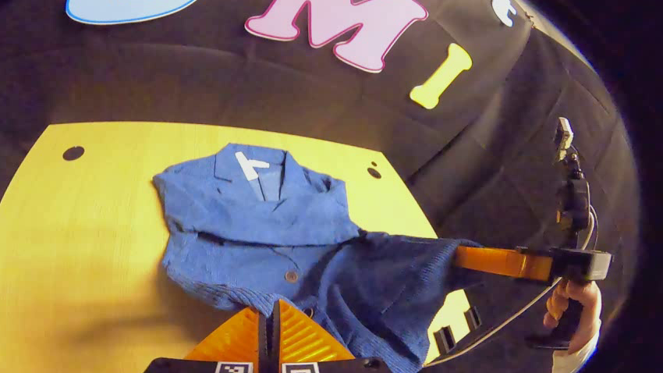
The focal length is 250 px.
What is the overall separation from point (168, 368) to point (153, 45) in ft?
1.70

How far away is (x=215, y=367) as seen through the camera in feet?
0.18

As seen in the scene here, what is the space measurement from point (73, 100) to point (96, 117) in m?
0.08

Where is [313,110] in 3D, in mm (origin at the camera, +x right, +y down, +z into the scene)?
(-37, -230, 639)

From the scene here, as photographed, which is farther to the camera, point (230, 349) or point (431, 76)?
point (431, 76)

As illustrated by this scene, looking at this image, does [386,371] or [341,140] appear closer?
[386,371]

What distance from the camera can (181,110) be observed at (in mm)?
469

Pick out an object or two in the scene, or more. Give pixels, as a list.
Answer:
- blue garment (268,228)

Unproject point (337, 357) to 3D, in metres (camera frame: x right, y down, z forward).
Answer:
(0.007, 0.075, 0.077)

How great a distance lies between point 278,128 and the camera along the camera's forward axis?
0.65m

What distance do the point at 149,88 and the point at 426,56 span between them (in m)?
0.67

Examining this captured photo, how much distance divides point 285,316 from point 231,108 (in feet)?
1.80

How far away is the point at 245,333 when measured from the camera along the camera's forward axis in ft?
0.30

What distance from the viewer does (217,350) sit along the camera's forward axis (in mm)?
72

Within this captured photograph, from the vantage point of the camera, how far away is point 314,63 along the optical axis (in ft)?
1.65

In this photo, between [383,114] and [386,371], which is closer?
[386,371]

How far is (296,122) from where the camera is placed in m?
0.65

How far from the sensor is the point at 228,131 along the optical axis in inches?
22.97
